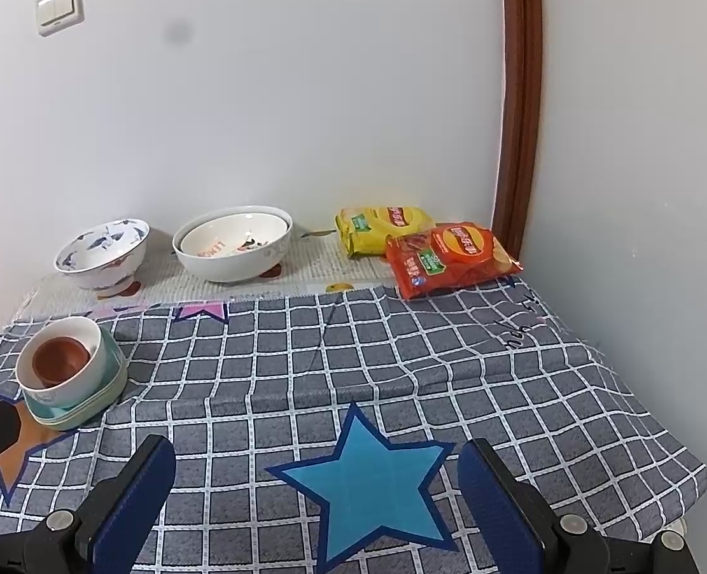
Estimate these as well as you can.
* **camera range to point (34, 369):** 32.3 cm
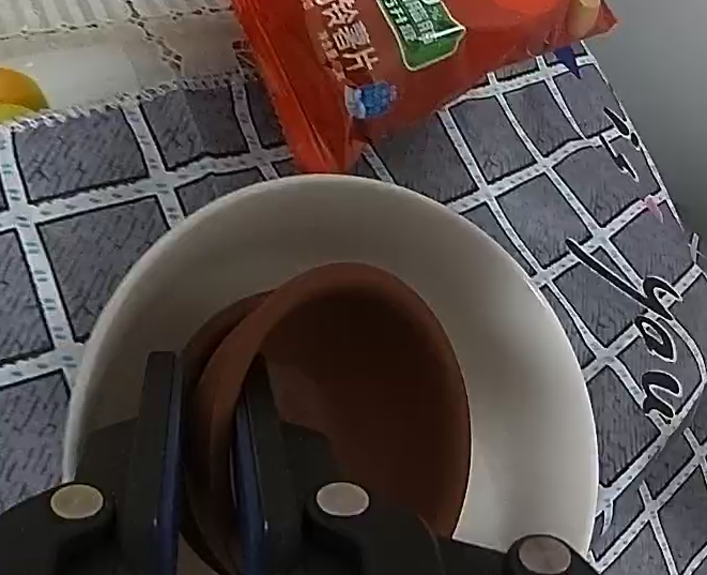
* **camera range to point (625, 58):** 42.9 cm
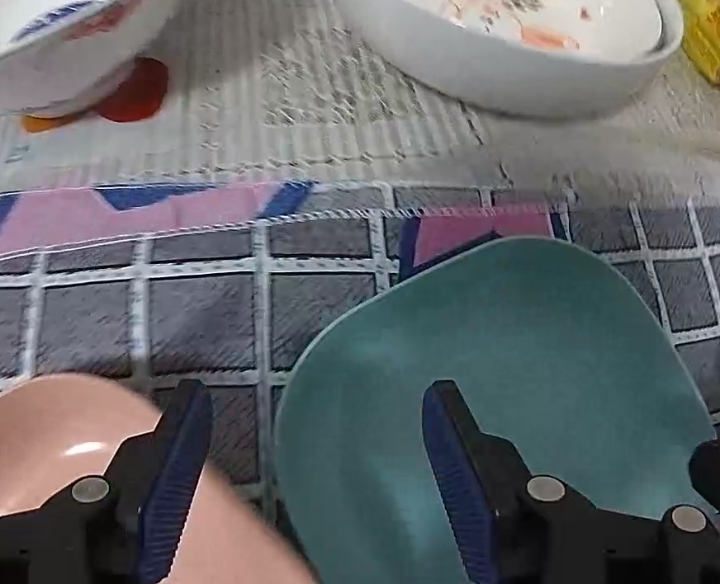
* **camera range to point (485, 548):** 7.3 cm
